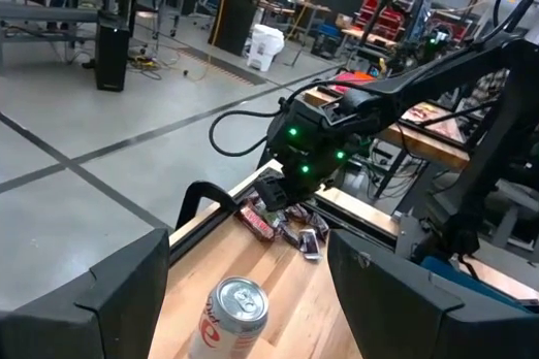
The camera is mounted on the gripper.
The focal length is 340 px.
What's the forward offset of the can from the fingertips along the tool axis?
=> 166 millimeters
